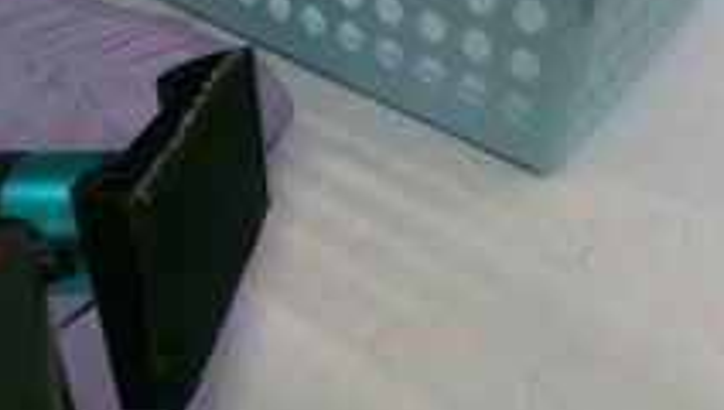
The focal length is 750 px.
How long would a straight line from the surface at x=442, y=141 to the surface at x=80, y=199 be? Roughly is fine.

0.17 metres

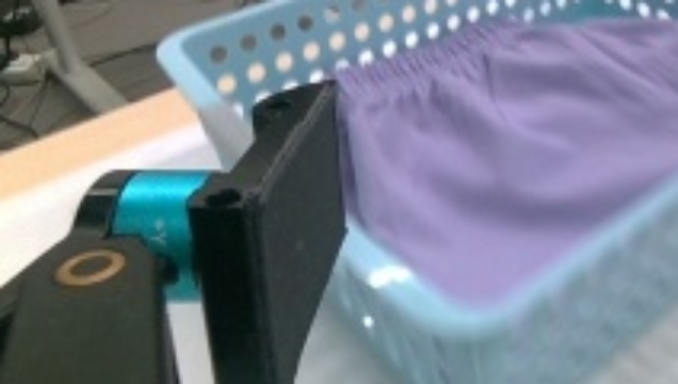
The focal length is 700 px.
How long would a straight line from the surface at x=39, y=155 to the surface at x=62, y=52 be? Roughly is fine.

1.41 metres

